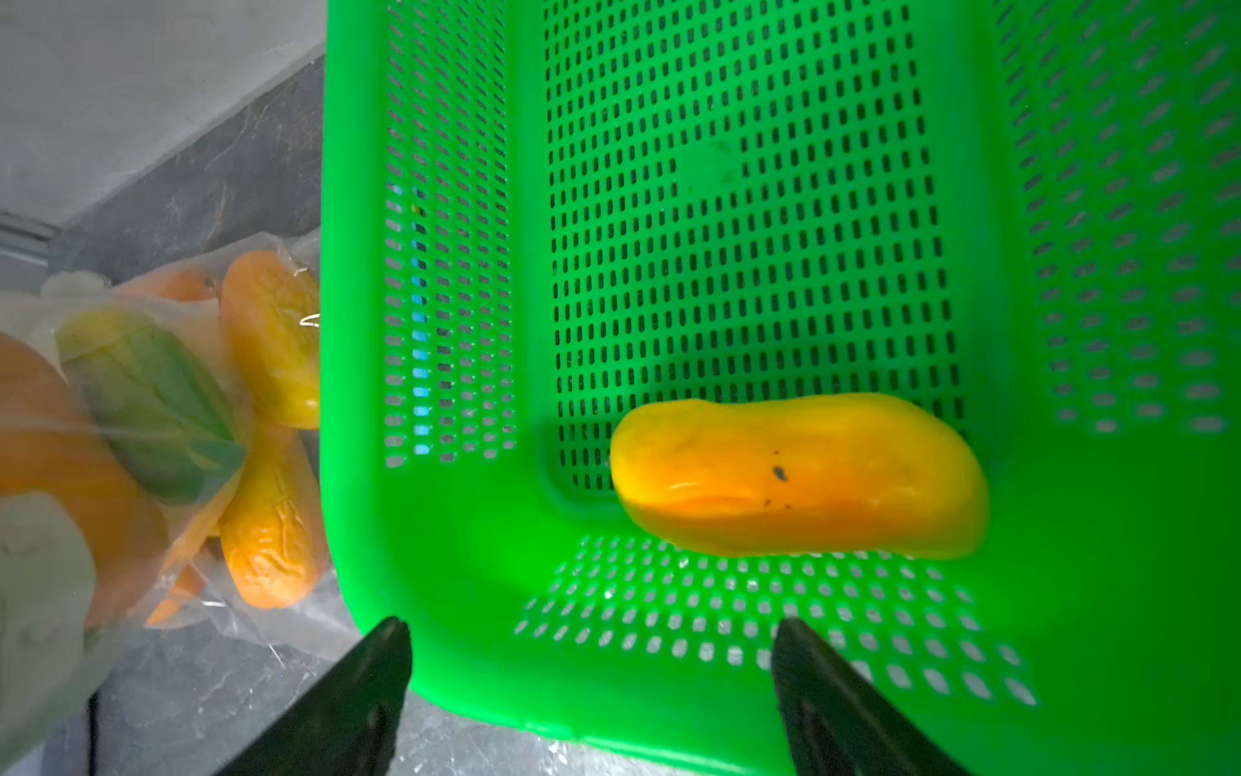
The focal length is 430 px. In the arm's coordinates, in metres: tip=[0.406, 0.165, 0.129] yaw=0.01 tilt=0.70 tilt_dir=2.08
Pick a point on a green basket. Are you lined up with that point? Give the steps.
Green basket: at (648, 200)
Going straight down, the gripper lands at: (672, 563)
Error right in the picture: about -0.016 m
Error up in the picture: about 0.152 m
Picture right, in the arm's axes = (cos(yaw), sin(yaw)) = (cos(0.01), sin(0.01)) = (1.000, 0.010)
Picture up, in the arm's axes = (-sin(yaw), cos(yaw)) = (-0.010, 1.000)
Move = error right * picture right + error up * picture up = -0.016 * (1.000, 0.010) + 0.152 * (-0.010, 1.000) = (-0.018, 0.152) m
Goal = tip + move = (0.406, 0.165) + (-0.018, 0.152) = (0.388, 0.317) m
Distance to move = sqrt((-0.018)^2 + 0.152^2) = 0.153 m
Lined up (within 0.02 m)? 0.153 >= 0.02, so no
